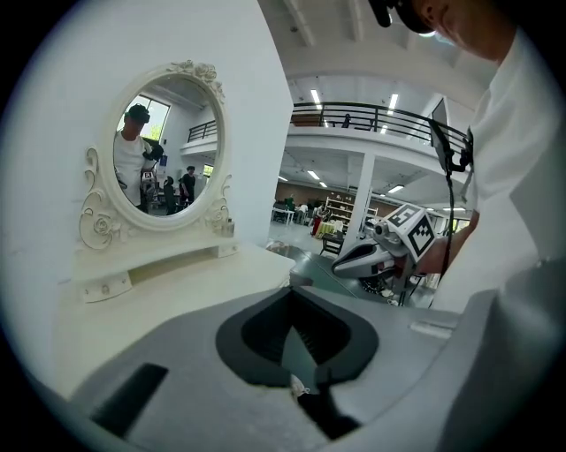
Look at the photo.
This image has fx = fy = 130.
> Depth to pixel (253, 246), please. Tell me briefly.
Maybe 883 mm.
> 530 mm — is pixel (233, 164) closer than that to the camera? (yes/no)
No.
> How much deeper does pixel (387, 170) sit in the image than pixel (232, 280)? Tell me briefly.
Pixel (387, 170) sits 2609 mm further back.
